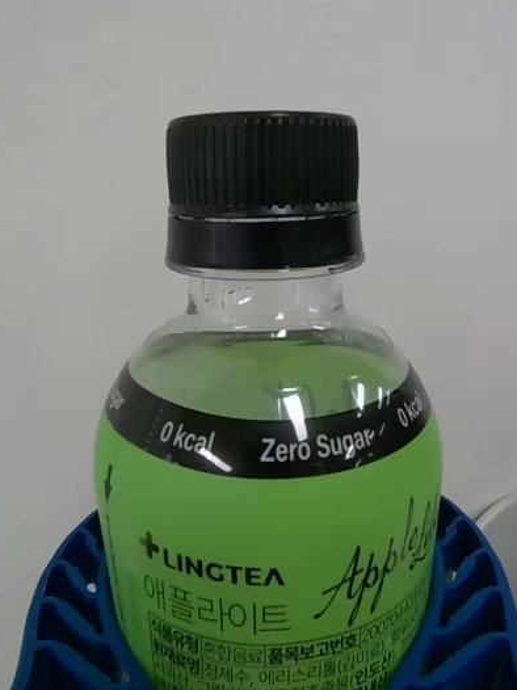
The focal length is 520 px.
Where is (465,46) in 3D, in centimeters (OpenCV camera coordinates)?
(10.5, -15.2, 25.1)

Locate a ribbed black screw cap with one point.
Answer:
(263,209)

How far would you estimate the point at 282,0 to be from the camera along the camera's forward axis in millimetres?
236

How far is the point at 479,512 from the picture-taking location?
0.310 m

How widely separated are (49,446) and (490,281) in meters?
0.231

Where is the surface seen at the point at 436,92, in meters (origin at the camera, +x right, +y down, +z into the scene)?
(0.089, -0.126, 0.249)

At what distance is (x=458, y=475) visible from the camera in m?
0.294

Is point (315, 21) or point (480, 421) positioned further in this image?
point (480, 421)

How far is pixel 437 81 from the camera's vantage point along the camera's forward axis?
249 millimetres

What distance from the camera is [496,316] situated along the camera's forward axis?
10.68 inches

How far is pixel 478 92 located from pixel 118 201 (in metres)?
0.187

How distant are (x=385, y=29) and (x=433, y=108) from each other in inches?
1.77

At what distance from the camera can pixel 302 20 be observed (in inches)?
9.36

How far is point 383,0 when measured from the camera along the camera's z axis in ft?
0.797

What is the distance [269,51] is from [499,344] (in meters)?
0.190

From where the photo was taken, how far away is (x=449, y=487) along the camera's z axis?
0.973ft

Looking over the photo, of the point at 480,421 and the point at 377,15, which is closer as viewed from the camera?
the point at 377,15
